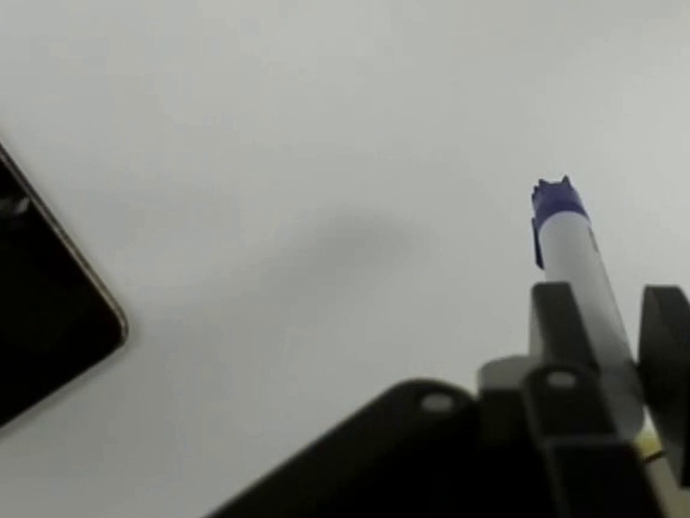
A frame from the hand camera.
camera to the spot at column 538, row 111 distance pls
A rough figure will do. About 0.38 meters.
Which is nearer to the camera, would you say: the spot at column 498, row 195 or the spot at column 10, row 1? The spot at column 10, row 1, by the look of it.
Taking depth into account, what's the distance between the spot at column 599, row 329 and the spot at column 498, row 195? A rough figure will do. 0.22 meters or so.
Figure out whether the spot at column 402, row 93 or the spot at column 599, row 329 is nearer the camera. The spot at column 599, row 329 is closer.
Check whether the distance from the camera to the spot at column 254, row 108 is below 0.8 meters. Yep
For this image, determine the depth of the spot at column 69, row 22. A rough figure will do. The spot at column 69, row 22 sits about 0.32 meters away.
